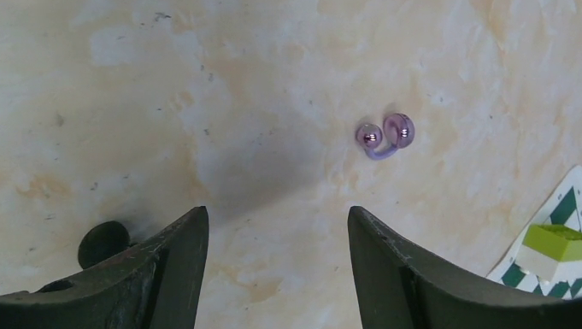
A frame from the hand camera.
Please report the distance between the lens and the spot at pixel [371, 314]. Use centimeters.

Its depth is about 11.1 centimeters.

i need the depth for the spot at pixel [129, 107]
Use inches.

The spot at pixel [129, 107] sits about 5.3 inches away.

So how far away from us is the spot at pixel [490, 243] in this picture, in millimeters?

Roughly 301 millimeters from the viewpoint.

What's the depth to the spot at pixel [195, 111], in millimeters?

147 millimeters, roughly.

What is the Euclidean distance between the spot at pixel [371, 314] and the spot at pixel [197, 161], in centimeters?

8.9 centimeters

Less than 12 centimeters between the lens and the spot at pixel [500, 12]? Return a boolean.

false

